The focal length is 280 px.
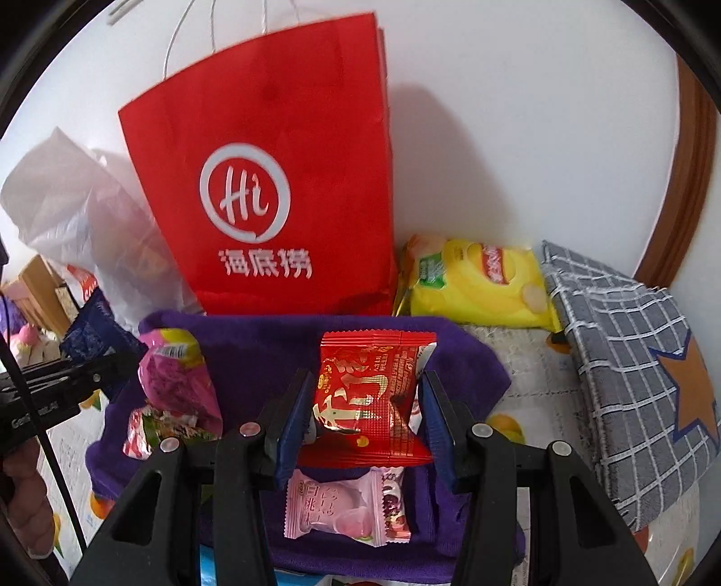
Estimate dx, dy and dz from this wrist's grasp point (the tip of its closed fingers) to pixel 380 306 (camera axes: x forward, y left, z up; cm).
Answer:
(12.1, -1.1, 3.6)

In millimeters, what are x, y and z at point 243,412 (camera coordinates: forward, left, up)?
(218, 110, -94)

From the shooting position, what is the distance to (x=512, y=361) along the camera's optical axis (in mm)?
239

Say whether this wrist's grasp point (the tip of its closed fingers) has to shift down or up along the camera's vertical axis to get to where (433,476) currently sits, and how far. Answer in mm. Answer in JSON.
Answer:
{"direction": "down", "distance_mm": 83}

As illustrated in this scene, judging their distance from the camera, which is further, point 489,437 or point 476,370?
point 476,370

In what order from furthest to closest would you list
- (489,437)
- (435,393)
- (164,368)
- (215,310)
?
1. (215,310)
2. (164,368)
3. (435,393)
4. (489,437)

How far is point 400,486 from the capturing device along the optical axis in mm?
153

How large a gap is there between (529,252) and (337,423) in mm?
321

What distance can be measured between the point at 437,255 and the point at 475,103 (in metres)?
0.177

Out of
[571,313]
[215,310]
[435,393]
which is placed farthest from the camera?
[215,310]

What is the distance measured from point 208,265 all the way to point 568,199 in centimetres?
43.1

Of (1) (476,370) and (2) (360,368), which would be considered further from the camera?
(1) (476,370)

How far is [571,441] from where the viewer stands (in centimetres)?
17.2

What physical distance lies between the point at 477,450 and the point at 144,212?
38.0cm

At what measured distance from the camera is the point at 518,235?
319 millimetres

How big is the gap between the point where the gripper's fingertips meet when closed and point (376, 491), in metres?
0.085

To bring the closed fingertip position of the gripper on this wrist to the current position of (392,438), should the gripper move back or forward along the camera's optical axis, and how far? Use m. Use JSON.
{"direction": "back", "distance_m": 0.041}

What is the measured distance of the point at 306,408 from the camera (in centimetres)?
8.8

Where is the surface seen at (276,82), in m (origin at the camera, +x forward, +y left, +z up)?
(0.121, 0.055, 0.136)

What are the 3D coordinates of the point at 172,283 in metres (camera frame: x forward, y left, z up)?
(0.280, 0.237, 0.028)

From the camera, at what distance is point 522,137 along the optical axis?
0.765 feet

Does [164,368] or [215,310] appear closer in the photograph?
[164,368]

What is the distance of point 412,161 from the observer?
10.76 inches

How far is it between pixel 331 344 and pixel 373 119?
0.128 metres

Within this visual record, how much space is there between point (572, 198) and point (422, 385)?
34.6 cm

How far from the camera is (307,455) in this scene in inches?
3.44

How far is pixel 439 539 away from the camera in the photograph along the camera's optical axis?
0.129 m
